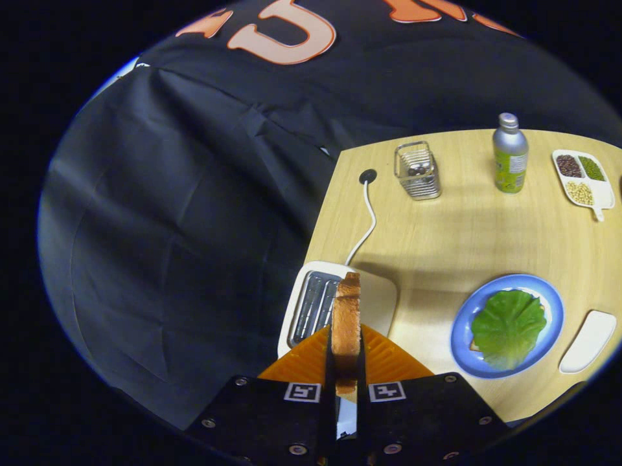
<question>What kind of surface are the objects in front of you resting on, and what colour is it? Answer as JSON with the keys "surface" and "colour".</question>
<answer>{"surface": "wooden table", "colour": "light tan"}</answer>
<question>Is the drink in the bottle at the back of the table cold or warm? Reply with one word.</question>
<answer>Unknown</answer>
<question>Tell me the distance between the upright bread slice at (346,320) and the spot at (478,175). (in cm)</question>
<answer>44.9 cm</answer>
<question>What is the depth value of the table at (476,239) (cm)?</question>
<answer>30.1 cm</answer>
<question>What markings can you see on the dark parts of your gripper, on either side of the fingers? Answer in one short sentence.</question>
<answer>There are square black-and-white fiducial-style markers, one on each side.</answer>
